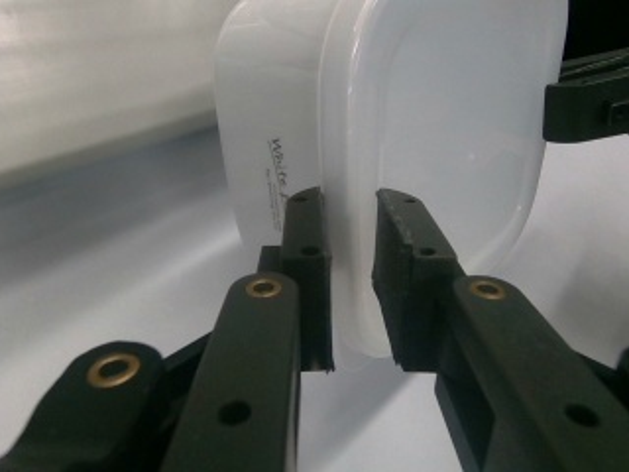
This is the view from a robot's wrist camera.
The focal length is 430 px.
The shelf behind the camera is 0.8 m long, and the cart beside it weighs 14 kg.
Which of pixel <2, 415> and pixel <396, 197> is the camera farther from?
Pixel <2, 415>
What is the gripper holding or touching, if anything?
Its fingers are around the rim of a white plastic container.
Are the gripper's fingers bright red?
No, they're black.
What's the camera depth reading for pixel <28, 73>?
198 mm
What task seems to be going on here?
The robot seems to be gripping a white plastic container by its edge, perhaps to move it or work on its lid.
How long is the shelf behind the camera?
0.8 m
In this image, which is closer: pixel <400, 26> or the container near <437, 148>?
Pixel <400, 26>
